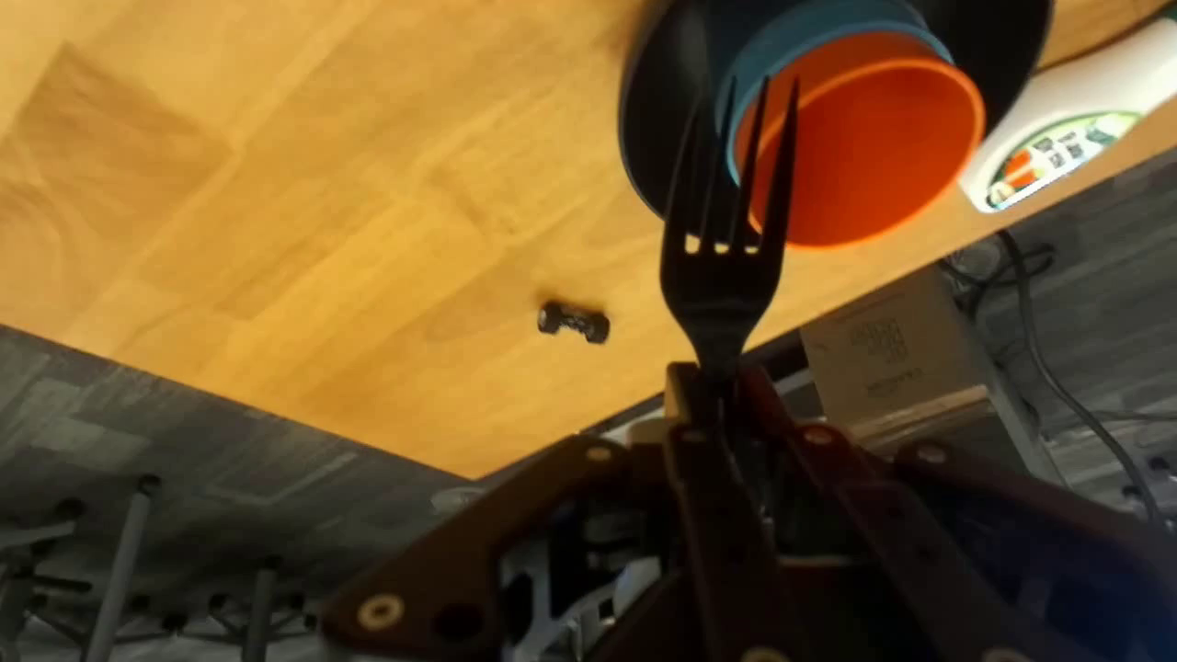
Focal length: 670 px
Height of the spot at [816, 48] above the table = 9.3 centimetres.
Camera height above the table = 28.9 centimetres.
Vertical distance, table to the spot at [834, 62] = 10.3 centimetres.
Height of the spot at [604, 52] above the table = 0.0 centimetres.
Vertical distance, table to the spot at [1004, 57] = 5.5 centimetres.
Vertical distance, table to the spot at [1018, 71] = 6.1 centimetres.
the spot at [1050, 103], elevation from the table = 2.6 centimetres.
